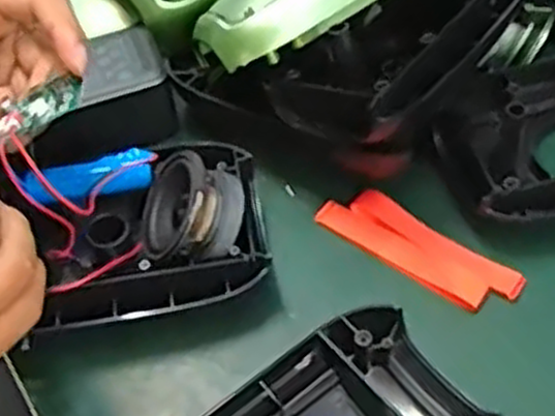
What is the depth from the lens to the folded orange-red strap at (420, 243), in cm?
44.1
